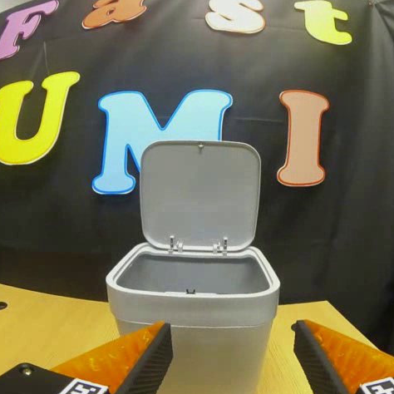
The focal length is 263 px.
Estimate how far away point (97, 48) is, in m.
0.528
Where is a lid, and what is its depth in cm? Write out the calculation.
Position in the image: (200, 193)
Endpoints: (140, 197), (259, 197)
Size in pixels = 259 - 140 = 119 px
Real size ≈ 18.8 cm
Distance = focal length × real size / size in pixels = 263 × 18.8 / 119 = 41.5 cm
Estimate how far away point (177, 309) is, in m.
0.240
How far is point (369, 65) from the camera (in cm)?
63.7
